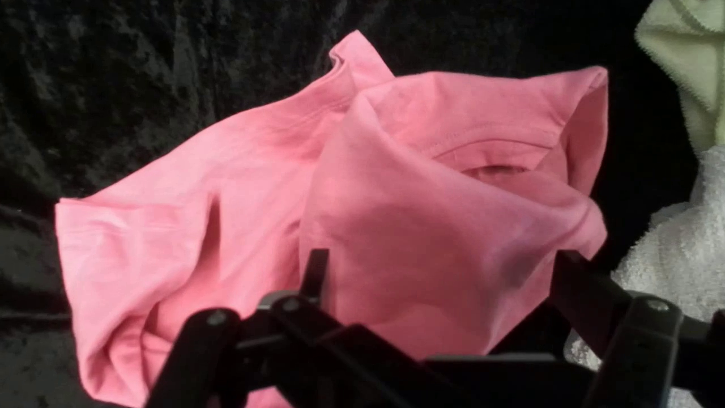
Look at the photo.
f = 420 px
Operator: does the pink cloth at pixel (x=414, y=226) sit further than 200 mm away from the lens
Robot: no
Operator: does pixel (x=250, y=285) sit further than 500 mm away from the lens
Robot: no
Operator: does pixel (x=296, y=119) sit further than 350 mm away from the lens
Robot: no
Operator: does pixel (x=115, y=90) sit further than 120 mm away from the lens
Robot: yes
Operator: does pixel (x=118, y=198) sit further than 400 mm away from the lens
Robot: no
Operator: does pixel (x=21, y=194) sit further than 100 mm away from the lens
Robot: yes
